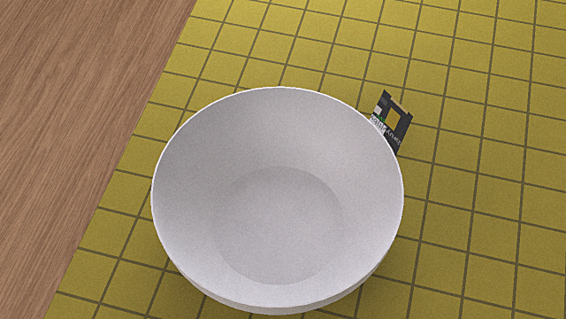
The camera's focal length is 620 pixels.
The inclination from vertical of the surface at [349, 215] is 57°.
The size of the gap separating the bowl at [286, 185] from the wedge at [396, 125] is 0.033 meters.
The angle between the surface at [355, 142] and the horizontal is 64°.
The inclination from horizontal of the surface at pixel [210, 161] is 44°.
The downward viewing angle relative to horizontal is 58°.
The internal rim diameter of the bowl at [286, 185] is 0.240 meters.
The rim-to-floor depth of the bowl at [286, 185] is 0.080 meters.
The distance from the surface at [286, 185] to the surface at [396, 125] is 0.151 meters.
